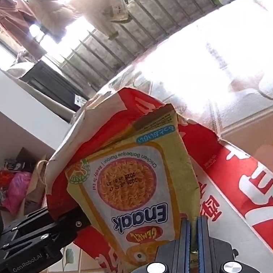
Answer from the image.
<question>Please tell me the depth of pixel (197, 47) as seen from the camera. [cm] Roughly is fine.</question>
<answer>Around 32 cm.</answer>
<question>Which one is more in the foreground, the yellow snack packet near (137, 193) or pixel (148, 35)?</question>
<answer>The yellow snack packet near (137, 193).</answer>
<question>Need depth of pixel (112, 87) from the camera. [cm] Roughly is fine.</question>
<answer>Around 50 cm.</answer>
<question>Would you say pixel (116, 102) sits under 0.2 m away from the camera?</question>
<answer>Yes.</answer>
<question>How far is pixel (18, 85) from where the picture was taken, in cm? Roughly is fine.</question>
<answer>Around 131 cm.</answer>
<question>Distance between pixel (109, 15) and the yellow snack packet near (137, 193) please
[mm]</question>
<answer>Around 2229 mm.</answer>
